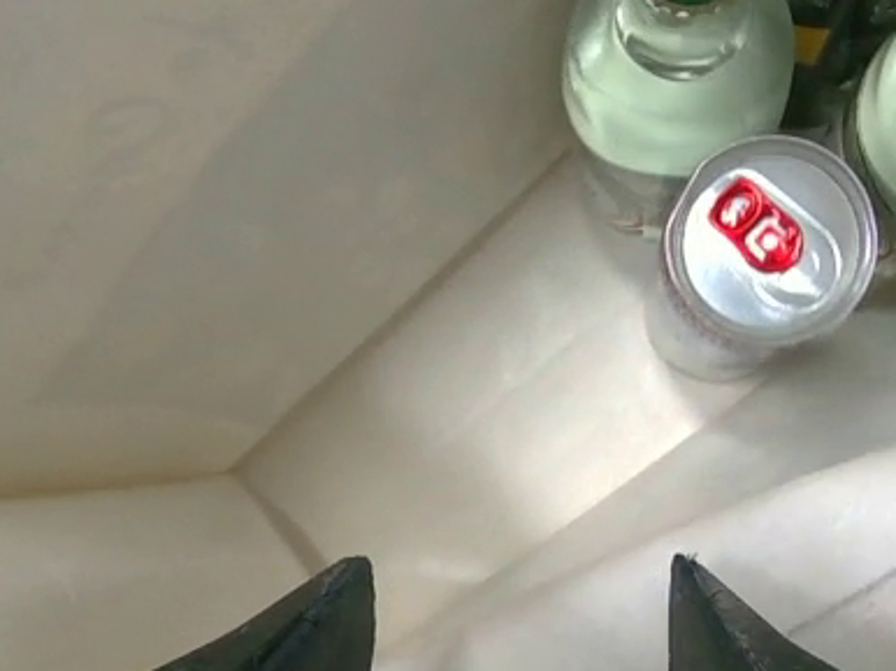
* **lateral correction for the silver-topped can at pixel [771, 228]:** right
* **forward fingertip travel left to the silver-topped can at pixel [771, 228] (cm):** 10.7
